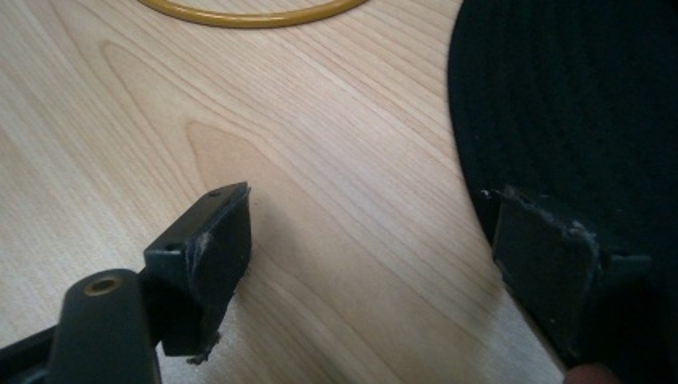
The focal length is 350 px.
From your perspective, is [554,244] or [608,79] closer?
[554,244]

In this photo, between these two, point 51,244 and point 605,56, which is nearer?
point 51,244

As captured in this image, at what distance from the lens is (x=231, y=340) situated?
94mm

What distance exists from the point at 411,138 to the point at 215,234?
0.082 meters

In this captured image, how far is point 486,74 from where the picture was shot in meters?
0.135

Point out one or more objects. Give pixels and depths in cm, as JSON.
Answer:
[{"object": "black hat", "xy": [578, 104], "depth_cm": 12.0}]

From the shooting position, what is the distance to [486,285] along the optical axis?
4.09 inches

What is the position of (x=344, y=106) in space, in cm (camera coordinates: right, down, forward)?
(0.2, -3.3, 13.4)

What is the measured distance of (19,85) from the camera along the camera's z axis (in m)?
0.132

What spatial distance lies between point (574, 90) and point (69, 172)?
17.8 centimetres

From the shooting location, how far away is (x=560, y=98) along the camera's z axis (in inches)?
4.83

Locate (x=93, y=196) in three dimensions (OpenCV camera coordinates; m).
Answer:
(-0.080, 0.001, 0.113)

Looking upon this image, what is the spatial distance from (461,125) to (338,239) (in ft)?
0.204

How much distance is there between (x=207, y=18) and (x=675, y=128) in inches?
7.06

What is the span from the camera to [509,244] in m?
0.085

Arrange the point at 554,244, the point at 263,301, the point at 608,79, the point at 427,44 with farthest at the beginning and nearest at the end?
the point at 427,44 → the point at 608,79 → the point at 263,301 → the point at 554,244

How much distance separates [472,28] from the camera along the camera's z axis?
0.148 m

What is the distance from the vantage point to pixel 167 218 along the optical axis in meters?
0.110
